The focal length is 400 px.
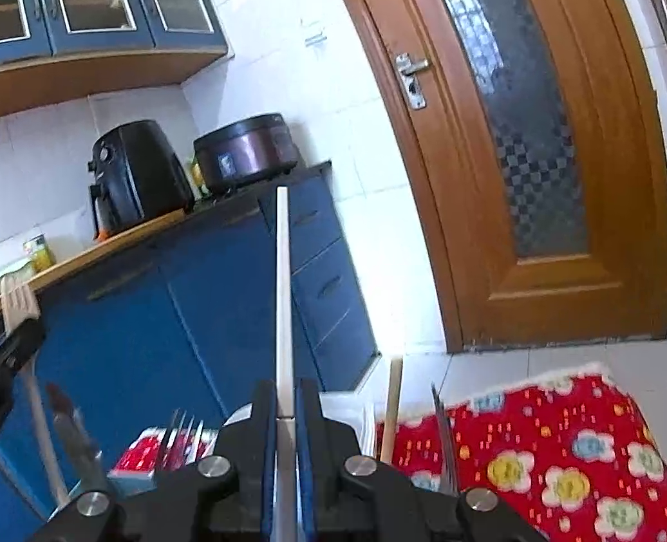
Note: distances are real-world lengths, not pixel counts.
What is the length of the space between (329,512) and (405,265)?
1.348m

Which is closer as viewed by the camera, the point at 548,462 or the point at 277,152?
the point at 548,462

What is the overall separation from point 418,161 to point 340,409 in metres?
1.050

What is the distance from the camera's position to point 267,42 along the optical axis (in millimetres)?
1244

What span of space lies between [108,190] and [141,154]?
13.0 cm

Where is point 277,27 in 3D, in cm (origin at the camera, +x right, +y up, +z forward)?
(-16.9, 86.9, 120.3)

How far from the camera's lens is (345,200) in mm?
1388

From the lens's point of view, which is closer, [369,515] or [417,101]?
[369,515]

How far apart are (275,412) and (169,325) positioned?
0.721 m

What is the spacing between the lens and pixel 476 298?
1314 millimetres

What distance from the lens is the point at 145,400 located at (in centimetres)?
67.1

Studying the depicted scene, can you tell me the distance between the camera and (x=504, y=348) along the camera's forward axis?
132.6cm

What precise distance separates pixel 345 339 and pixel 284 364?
1.255 m

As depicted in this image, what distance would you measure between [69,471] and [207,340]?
0.419 metres

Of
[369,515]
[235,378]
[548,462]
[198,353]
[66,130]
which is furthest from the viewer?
[66,130]

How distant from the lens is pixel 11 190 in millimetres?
841

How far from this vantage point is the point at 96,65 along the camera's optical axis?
882mm

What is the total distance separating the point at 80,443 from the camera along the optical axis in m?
0.185

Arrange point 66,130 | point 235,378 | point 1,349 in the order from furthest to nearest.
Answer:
point 66,130 > point 235,378 > point 1,349

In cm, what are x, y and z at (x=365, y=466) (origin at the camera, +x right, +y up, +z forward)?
(0.8, -4.3, 8.0)

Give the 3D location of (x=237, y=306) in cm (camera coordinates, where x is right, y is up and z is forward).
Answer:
(-22.9, -8.6, 92.6)

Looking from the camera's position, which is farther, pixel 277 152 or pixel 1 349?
pixel 277 152

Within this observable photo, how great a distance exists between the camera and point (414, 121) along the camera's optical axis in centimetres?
116.2
